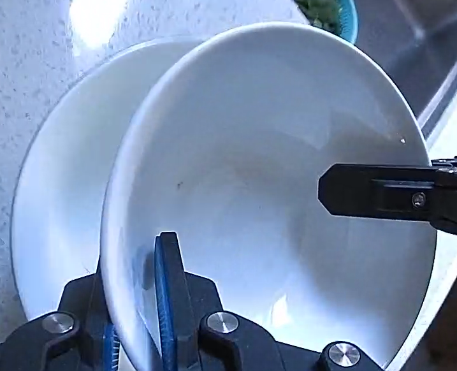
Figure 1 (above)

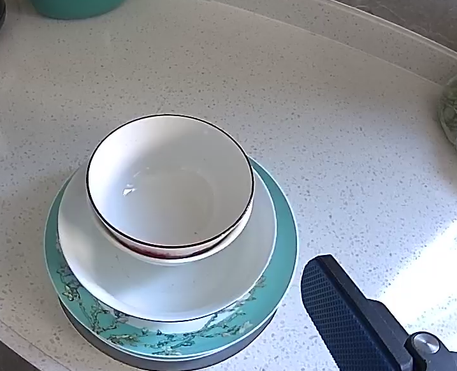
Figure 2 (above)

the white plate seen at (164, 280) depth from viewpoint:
26.5 cm
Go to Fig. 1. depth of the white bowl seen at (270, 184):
15.9 cm
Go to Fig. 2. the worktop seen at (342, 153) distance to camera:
45.8 cm
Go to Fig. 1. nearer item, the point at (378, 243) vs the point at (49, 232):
the point at (49, 232)
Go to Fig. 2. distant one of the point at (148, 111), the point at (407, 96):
the point at (407, 96)
